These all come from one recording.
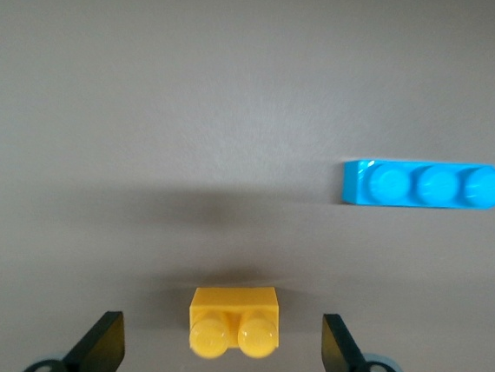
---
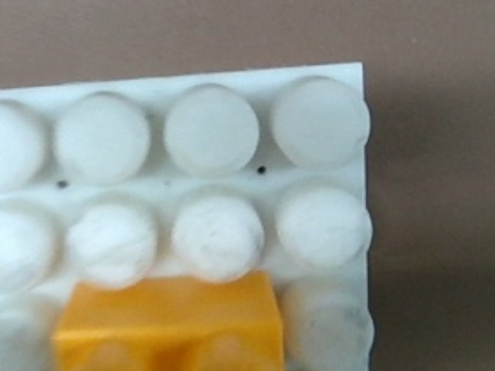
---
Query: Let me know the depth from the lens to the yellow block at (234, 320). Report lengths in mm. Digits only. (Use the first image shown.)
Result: 229
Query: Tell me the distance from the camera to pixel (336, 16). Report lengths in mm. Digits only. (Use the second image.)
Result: 214
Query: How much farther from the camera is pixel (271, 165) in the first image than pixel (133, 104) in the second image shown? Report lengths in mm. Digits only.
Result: 60
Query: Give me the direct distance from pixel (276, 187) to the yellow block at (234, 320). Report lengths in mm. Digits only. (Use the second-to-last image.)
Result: 101
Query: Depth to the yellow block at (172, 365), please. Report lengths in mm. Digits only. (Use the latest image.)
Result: 187
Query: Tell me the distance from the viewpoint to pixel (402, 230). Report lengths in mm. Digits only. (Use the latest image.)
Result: 233
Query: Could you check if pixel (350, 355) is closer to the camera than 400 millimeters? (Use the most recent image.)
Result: Yep.
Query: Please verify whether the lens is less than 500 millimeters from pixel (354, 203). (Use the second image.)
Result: Yep.
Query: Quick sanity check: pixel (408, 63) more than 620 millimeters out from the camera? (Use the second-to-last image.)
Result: Nope.
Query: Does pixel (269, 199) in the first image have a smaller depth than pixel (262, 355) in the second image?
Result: Nope.
